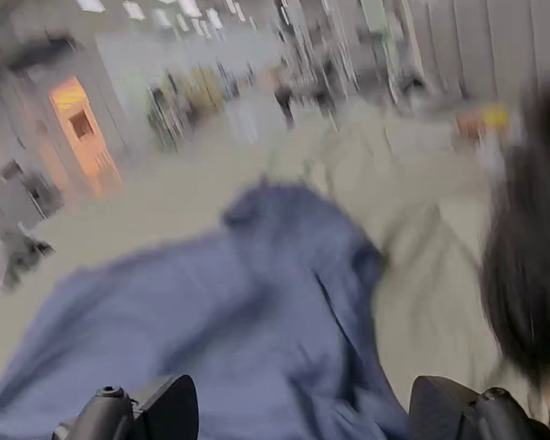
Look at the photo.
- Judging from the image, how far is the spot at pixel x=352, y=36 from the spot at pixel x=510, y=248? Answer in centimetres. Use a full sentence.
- Taking depth into account, the spot at pixel x=352, y=36 and the spot at pixel x=510, y=248 are 599 cm apart.
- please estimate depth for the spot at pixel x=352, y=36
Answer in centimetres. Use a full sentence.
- Seen from the camera, the spot at pixel x=352, y=36 lies at a depth of 492 cm.
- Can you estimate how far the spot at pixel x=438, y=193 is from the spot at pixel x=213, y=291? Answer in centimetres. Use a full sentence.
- Measured point to point, the spot at pixel x=213, y=291 and the spot at pixel x=438, y=193 are 37 cm apart.
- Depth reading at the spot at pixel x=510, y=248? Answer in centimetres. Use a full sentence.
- In this image, the depth of the spot at pixel x=510, y=248 is roughly 14 cm.
